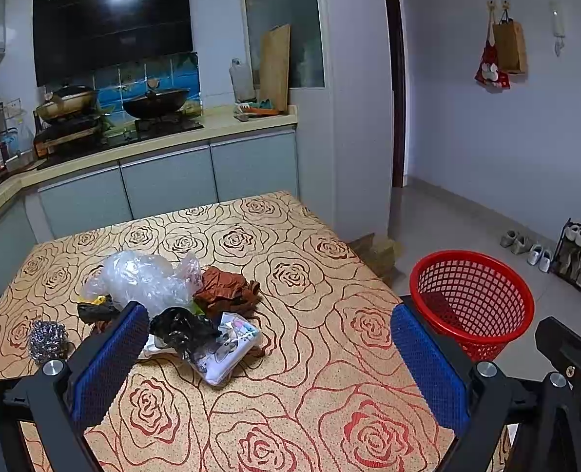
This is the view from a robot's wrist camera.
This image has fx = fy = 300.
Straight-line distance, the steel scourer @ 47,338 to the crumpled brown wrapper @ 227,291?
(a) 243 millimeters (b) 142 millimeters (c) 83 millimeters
(a) 243 millimeters
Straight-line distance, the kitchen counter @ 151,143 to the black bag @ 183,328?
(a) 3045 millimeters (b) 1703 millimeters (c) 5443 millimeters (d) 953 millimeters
(d) 953 millimeters
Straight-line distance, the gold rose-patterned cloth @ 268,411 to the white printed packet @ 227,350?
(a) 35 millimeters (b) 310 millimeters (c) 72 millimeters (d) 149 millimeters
(c) 72 millimeters
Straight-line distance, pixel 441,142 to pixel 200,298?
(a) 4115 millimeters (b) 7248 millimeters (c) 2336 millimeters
(c) 2336 millimeters
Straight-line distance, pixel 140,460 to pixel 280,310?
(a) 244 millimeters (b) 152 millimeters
(a) 244 millimeters
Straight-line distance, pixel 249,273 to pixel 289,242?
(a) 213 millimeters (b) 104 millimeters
(b) 104 millimeters
